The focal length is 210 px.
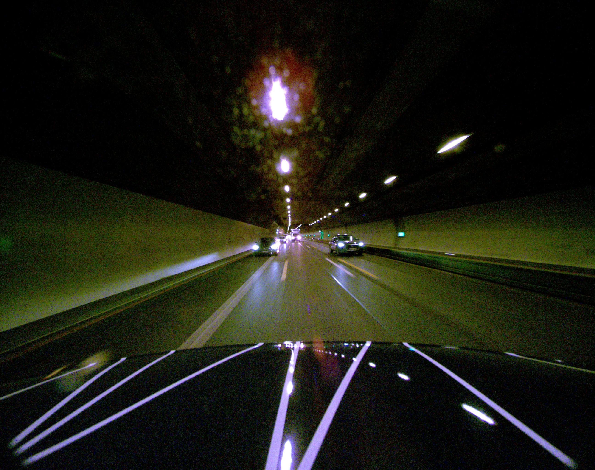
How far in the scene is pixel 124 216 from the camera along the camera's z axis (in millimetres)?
6329

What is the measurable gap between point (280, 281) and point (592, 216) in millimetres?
11371

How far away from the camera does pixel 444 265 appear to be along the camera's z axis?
8.03 metres

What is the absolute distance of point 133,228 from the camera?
670 cm

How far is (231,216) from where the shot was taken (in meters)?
16.6

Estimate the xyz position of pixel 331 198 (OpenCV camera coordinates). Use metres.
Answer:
(3.17, -3.82, 20.36)

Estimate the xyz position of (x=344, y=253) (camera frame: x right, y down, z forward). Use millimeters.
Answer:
(3774, 1378, 17326)

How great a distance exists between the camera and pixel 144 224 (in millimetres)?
7204

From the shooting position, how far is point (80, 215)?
5022 mm

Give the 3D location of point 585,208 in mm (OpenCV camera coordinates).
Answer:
(10393, -1032, 7586)

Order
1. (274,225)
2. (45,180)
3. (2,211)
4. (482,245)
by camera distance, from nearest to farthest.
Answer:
(2,211) → (45,180) → (482,245) → (274,225)

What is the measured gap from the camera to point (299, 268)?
10.5 meters

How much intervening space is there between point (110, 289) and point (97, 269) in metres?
0.62

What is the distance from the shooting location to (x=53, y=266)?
4.41 metres

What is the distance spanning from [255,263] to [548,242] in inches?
541

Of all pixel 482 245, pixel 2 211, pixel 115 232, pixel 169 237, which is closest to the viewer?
pixel 2 211

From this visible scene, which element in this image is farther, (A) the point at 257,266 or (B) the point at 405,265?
(A) the point at 257,266

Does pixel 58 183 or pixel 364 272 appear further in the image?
pixel 364 272

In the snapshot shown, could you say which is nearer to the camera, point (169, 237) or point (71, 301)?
point (71, 301)

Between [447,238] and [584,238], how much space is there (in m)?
6.74

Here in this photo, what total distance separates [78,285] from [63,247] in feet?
2.97

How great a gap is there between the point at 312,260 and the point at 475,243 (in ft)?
31.4

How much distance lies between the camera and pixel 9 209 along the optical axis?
149 inches
